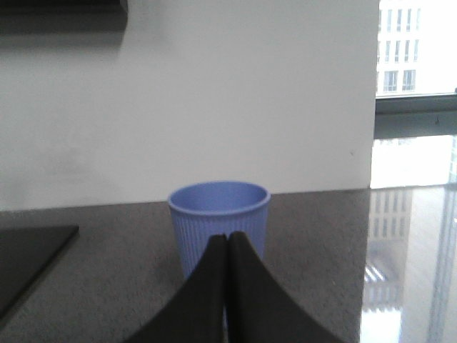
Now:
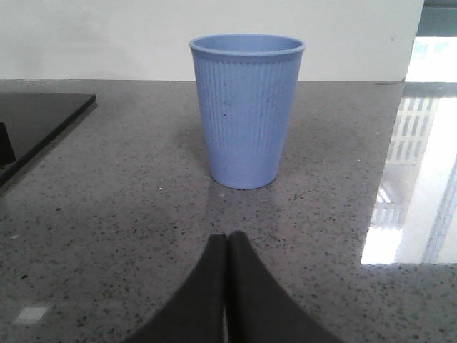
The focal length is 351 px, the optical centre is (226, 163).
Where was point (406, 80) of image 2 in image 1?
[371, 186]
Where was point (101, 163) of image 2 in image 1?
[82, 308]
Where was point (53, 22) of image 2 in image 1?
[41, 158]
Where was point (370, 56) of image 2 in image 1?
[334, 169]
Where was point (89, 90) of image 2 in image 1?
[72, 220]
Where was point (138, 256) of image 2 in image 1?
out of view
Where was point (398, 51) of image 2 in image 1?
[358, 163]
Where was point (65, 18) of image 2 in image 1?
[53, 154]
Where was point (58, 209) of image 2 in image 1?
out of view
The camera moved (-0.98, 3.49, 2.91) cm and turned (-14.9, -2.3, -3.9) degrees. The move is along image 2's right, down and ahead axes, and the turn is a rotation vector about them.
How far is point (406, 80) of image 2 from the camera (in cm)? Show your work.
Match in image 1: (371, 186)
Lens distortion: small
Without the rotation = (371, 186) rotated by (14.9, 2.3, 3.9) degrees = (391, 104)
Shift in y = 104 - 80 = 24 px
Pixels from centre = 104 - 163 = -59 px
Depth = (focal length · move down - pixels from centre · move ahead) / shift = (351 · 3.49 - (-59) · 2.91) / 24 = (1224.99 - (-171.69)) / 24 = 1396.68 / 24 = 58.2 cm
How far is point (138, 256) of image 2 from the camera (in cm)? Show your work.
Match in image 1: out of view, so can't triangulate
Depth by eye ≈ 21.2 cm
